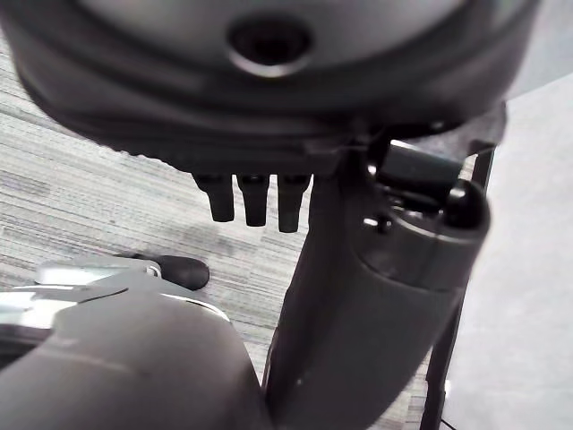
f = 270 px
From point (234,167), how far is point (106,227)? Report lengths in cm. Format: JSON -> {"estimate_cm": 62.2}
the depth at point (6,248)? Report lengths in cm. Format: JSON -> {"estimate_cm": 52.8}
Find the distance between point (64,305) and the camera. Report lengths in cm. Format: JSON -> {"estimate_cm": 10.0}
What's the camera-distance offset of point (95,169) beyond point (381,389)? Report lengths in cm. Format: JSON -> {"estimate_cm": 49.8}
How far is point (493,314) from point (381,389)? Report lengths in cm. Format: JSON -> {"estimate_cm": 79.1}
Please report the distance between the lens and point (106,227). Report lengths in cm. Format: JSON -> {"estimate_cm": 56.8}
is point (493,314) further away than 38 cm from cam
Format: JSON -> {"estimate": true}
